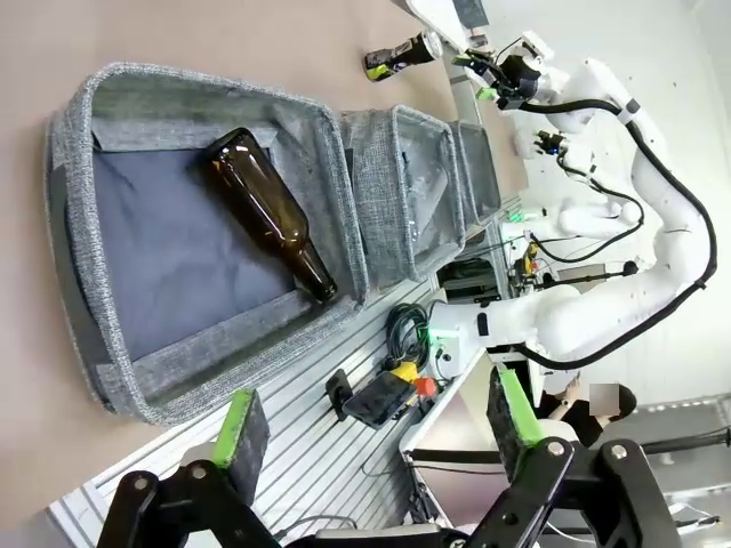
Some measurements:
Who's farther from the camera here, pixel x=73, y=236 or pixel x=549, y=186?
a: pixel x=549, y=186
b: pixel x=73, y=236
a

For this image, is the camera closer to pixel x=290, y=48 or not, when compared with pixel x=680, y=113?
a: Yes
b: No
a

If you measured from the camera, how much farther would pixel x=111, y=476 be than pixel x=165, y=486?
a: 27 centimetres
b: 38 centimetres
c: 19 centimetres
a

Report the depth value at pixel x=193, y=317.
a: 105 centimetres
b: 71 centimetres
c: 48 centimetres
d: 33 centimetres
d

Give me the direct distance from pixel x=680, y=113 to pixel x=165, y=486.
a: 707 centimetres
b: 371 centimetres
b

